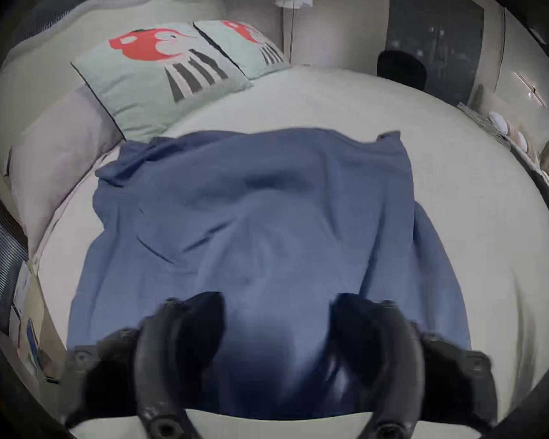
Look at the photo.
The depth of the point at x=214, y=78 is 34 centimetres.
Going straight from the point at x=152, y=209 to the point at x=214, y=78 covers 37 centimetres.
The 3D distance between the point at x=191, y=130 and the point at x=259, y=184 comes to 21 centimetres.
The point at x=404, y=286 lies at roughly 13 centimetres from the camera.
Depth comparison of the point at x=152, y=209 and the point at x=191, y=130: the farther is the point at x=191, y=130.
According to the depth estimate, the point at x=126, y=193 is 17 centimetres from the camera.
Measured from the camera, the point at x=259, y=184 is 19 centimetres away.
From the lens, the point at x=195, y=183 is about 18 centimetres away.
